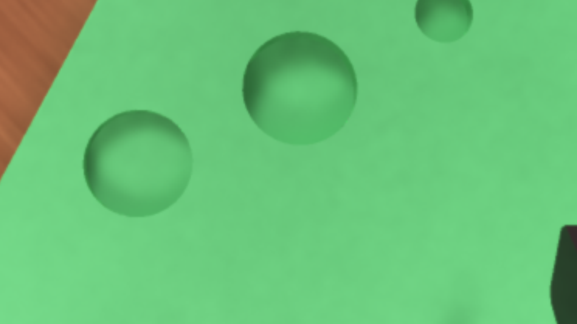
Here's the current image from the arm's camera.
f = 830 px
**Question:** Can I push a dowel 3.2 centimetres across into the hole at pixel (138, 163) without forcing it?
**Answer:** No

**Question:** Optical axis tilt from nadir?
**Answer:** About 5°

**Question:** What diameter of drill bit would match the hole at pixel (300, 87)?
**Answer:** About 2.1 centimetres

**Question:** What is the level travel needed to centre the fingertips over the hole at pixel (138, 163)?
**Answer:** About 2.0 centimetres

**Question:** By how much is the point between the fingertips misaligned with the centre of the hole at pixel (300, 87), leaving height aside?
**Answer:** About 3.3 centimetres

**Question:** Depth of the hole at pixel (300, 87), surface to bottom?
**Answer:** About 0.5 centimetres

